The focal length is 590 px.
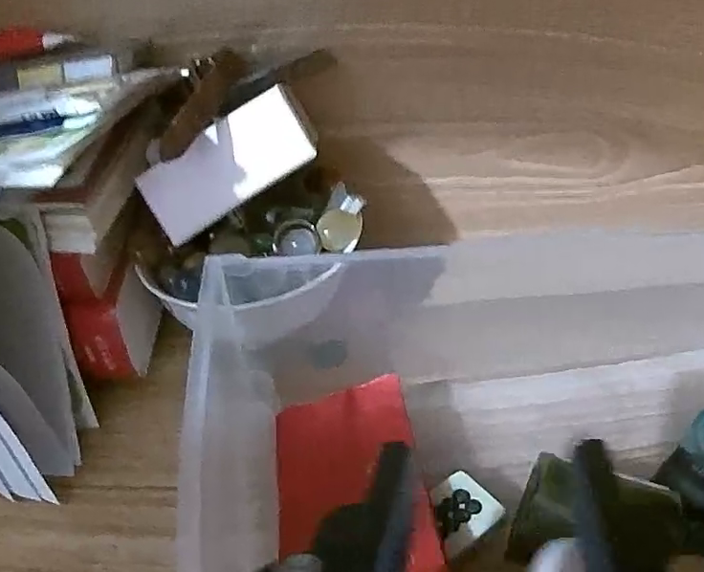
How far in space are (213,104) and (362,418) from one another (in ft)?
0.437

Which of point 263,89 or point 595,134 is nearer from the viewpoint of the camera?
point 263,89

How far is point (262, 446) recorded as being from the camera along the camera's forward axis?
219 mm

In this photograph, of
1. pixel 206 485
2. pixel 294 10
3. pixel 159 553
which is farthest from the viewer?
pixel 294 10

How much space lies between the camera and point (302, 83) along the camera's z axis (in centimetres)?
28.6

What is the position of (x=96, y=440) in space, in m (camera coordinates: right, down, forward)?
(-0.121, 0.067, 0.247)

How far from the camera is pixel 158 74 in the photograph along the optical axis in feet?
0.749

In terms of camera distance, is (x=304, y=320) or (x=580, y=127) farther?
(x=580, y=127)

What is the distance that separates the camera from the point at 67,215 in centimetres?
20.6

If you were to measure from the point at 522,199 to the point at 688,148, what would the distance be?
0.110m

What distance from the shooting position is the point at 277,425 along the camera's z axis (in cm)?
23.0

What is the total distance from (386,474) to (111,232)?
17.5 centimetres

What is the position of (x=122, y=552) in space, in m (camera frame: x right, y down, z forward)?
(-0.096, 0.101, 0.204)

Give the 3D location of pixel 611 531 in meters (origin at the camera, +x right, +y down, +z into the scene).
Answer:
(0.041, 0.040, 0.083)

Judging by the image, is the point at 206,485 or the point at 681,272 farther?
the point at 681,272

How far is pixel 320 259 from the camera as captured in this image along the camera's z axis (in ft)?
0.705

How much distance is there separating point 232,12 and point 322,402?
7.30 inches

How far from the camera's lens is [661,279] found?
23.3cm

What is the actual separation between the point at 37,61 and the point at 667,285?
30.9cm

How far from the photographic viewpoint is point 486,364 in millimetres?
257

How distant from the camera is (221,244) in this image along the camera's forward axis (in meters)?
0.246

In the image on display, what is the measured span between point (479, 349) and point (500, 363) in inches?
0.61

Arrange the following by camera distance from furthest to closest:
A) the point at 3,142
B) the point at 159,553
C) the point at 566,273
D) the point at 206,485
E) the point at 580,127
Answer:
the point at 580,127 → the point at 566,273 → the point at 159,553 → the point at 3,142 → the point at 206,485
